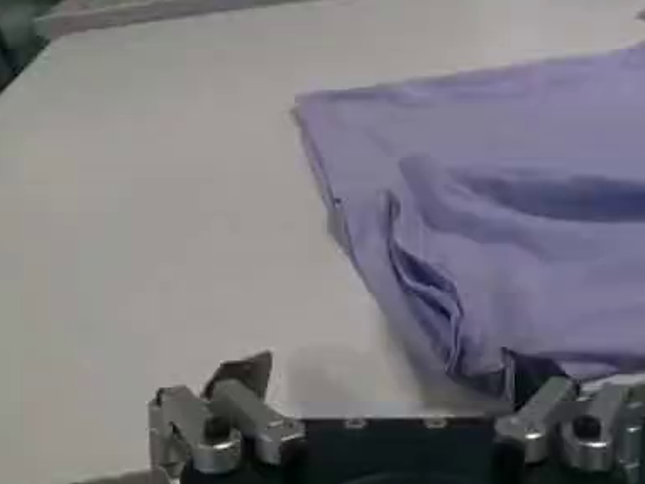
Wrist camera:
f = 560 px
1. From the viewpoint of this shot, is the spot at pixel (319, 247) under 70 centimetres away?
yes
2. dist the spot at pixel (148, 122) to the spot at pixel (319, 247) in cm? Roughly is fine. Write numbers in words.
twenty centimetres
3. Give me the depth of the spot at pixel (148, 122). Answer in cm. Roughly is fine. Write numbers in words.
forty-two centimetres
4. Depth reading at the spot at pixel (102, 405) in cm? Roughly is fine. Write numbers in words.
twenty-three centimetres
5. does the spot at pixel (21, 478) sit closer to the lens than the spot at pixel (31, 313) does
yes
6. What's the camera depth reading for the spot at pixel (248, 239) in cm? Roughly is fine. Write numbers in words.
thirty centimetres
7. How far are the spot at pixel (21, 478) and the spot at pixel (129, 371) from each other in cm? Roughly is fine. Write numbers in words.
five centimetres
